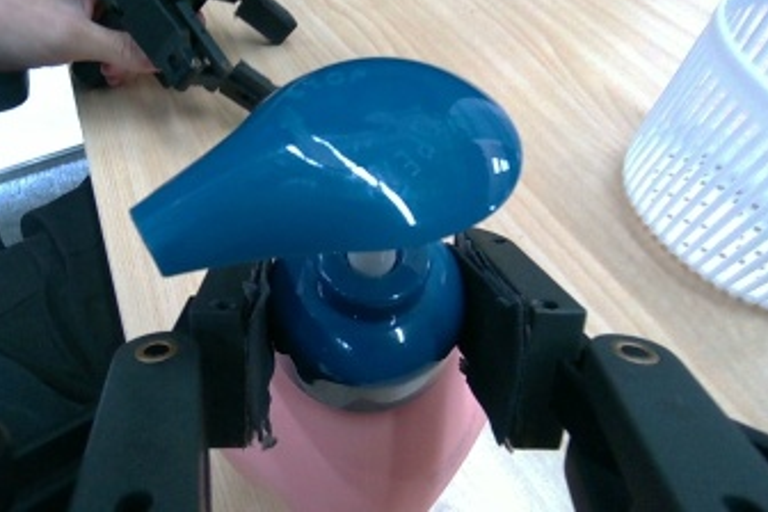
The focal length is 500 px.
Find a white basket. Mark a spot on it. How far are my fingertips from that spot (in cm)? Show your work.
Where the fingertips would meet: pixel (358, 266), depth ~ 11.2 cm
White basket: pixel (714, 156), depth ~ 20.9 cm
Forward = object depth - fingertip depth = 20.9 - 11.2 = 9.7 cm
Right of the fingertips ~ 15.9 cm
Down from the fingertips ~ -4.1 cm
Distance = sqrt(forward**2 + right**2 + down**2) = sqrt(9.7**2 + 15.9**2 + (-4.1)**2) = 19.1 cm
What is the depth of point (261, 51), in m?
0.37
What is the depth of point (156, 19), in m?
0.27
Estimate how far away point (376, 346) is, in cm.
8.2
